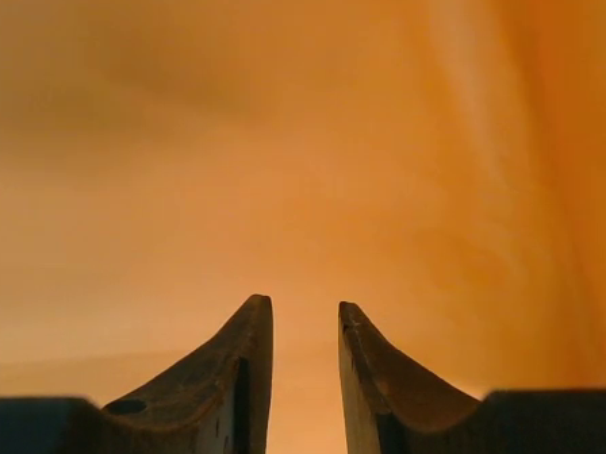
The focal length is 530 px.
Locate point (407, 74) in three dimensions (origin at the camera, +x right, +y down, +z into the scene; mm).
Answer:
(43, -62, 219)

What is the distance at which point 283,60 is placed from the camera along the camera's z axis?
196mm

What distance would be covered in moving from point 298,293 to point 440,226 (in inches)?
2.80

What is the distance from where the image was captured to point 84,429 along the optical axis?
0.037 metres

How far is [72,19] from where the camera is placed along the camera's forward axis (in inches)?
6.35

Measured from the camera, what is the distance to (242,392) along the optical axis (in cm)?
9.2

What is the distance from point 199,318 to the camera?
20.8 cm

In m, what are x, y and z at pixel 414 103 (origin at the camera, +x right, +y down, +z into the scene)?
(0.046, -0.051, 0.223)

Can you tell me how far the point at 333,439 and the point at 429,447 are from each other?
23.2cm

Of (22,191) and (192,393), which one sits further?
(22,191)

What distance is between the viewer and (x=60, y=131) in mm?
166

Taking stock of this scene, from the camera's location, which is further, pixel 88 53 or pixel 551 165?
pixel 551 165

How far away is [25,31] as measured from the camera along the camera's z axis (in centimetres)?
15.6

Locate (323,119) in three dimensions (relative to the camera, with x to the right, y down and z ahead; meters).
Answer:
(0.008, -0.042, 0.211)

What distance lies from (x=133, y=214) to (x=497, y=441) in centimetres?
16.8

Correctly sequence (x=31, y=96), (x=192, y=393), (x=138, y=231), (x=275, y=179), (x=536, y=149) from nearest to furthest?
(x=192, y=393), (x=31, y=96), (x=138, y=231), (x=275, y=179), (x=536, y=149)

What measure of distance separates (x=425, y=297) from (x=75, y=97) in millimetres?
166

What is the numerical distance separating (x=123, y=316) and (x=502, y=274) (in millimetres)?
169

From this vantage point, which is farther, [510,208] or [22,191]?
[510,208]

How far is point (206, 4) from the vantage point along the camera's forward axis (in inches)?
7.07

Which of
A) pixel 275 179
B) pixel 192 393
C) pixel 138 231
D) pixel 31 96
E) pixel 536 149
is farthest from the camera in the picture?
pixel 536 149

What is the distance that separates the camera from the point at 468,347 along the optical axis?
0.818 feet

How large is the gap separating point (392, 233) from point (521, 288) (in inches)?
2.71
